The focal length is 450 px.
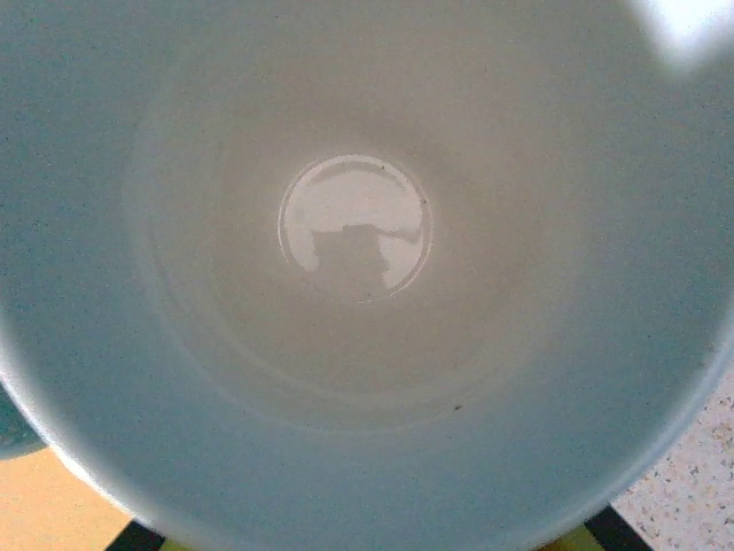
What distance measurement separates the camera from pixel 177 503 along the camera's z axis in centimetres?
5.0

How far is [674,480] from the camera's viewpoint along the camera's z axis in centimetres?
16.9

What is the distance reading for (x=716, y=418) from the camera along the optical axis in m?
0.170

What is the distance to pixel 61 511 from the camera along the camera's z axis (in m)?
0.141

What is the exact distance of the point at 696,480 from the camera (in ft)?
0.559

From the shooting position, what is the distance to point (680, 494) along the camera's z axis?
0.558 feet

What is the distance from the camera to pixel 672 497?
0.170 meters

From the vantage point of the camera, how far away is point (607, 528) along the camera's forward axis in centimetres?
5.5

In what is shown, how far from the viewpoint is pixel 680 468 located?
169 mm
